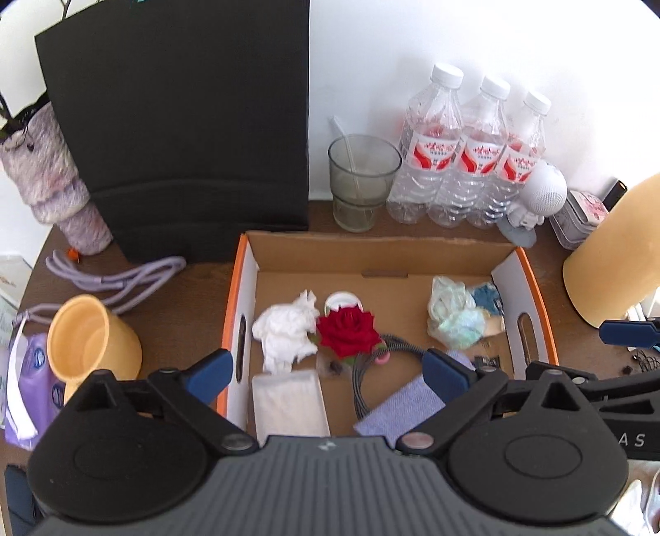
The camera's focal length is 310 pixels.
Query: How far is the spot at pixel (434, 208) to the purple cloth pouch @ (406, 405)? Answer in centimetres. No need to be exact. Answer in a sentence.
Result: Measured in 3D, the distance from the spot at pixel (434, 208) to the purple cloth pouch @ (406, 405) is 28cm.
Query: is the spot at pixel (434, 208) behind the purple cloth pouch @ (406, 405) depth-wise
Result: Yes.
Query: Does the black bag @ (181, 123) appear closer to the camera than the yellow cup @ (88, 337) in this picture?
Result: Yes.
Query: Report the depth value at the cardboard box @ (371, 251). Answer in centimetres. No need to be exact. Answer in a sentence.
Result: The camera sees the cardboard box @ (371, 251) at a depth of 34cm.
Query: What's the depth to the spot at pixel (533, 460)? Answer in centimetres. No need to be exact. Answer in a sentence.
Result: Seen from the camera, the spot at pixel (533, 460) lies at a depth of 4cm.
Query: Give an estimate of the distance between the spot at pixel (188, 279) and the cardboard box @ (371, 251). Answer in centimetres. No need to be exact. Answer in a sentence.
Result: The distance of the spot at pixel (188, 279) from the cardboard box @ (371, 251) is about 23cm.
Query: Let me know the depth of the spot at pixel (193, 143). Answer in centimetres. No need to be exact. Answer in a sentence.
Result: Measured from the camera, the spot at pixel (193, 143) is 24cm away.
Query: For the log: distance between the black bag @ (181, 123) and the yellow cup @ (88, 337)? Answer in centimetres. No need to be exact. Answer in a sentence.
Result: In the real scene, the black bag @ (181, 123) and the yellow cup @ (88, 337) are separated by 27cm, point to point.
